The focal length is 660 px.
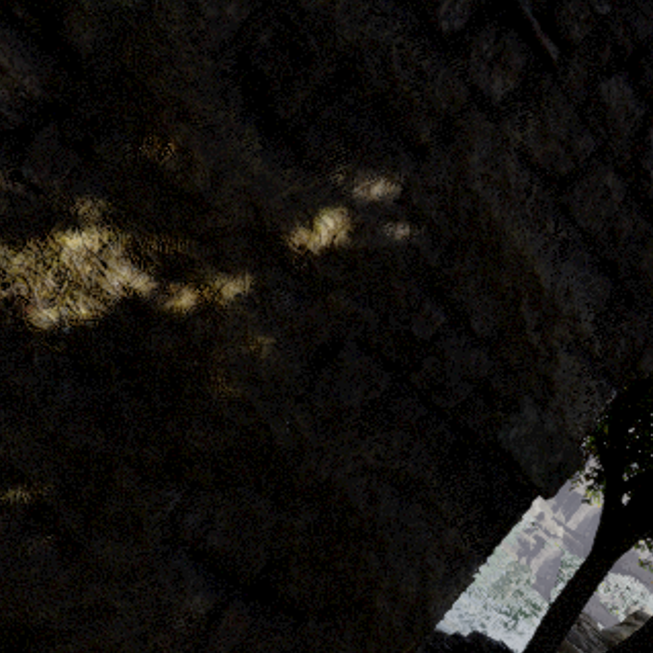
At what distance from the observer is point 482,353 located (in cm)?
350

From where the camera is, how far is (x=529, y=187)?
3251 mm

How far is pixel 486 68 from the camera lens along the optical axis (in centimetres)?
296

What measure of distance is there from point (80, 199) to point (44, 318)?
488 millimetres

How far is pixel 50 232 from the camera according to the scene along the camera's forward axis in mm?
2633

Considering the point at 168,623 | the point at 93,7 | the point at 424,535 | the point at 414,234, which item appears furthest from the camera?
the point at 424,535

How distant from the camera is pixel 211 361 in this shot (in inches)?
119

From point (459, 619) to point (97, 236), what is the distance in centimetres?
2276

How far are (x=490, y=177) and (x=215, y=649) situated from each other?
2650 mm

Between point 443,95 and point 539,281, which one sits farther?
point 539,281

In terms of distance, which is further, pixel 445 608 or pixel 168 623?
pixel 445 608

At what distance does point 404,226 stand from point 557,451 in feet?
5.74

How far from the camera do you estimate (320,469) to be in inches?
134

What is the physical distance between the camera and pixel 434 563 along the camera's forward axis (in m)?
3.87

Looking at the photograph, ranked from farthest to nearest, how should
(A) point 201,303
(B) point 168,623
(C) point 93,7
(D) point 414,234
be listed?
(B) point 168,623, (D) point 414,234, (A) point 201,303, (C) point 93,7

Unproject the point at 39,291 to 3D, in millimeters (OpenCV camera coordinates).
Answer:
(-1088, -161, 2700)

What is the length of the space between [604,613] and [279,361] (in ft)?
185

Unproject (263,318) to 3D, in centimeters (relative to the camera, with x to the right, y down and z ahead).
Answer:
(-27, -6, 303)

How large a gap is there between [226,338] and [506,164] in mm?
1599

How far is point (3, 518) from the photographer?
9.77 ft

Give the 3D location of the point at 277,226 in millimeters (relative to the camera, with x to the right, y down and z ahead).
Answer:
(-207, -457, 2903)

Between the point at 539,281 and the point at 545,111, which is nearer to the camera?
the point at 545,111

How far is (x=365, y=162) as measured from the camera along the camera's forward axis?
2924mm
